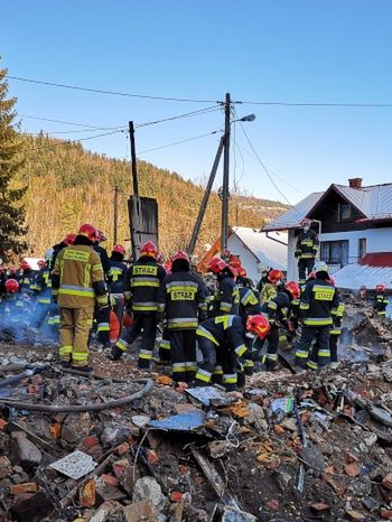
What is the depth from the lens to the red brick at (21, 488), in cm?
480.9
